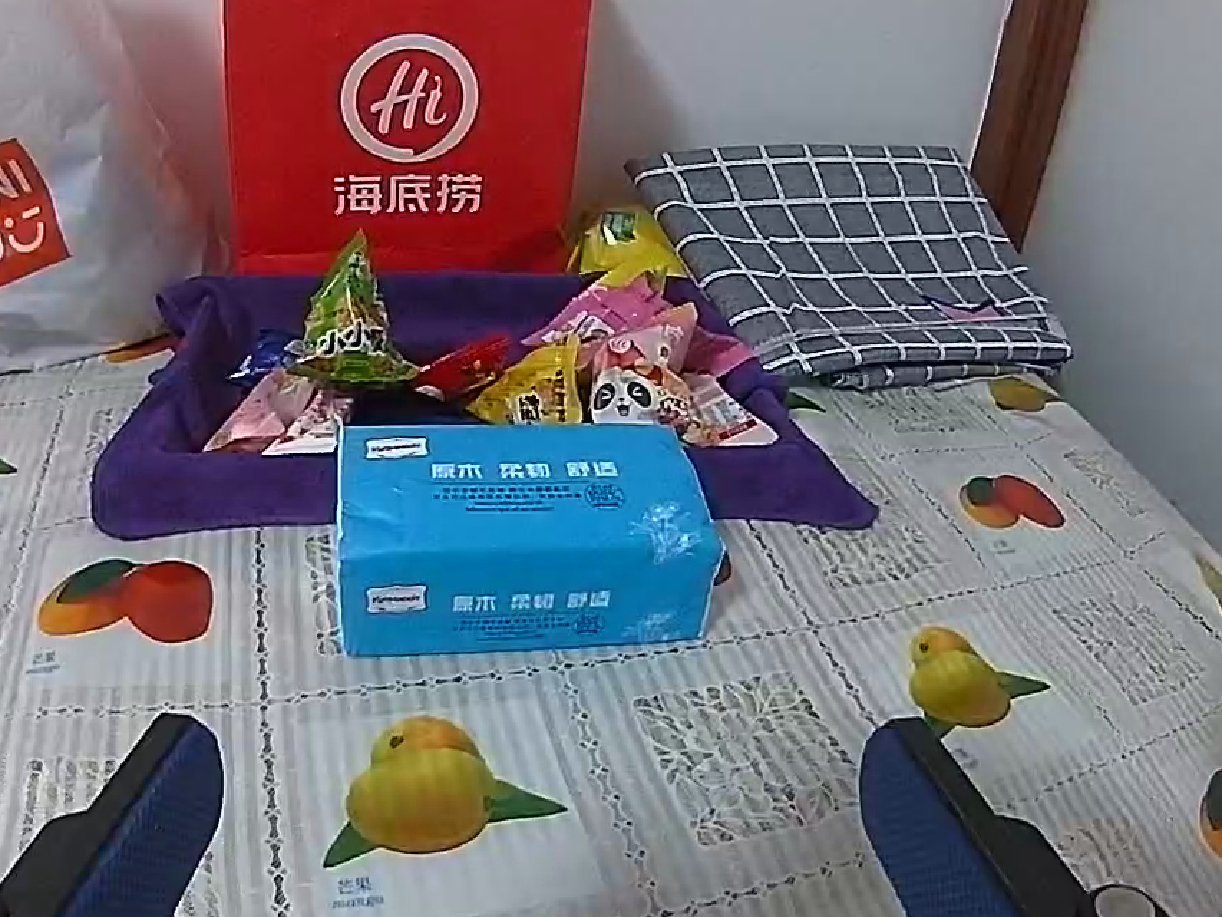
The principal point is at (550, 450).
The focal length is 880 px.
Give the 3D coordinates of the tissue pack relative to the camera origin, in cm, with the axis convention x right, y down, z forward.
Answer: -0.7, 2.0, 33.7
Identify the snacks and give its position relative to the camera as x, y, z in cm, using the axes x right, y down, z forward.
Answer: -3.0, -6.6, 46.9
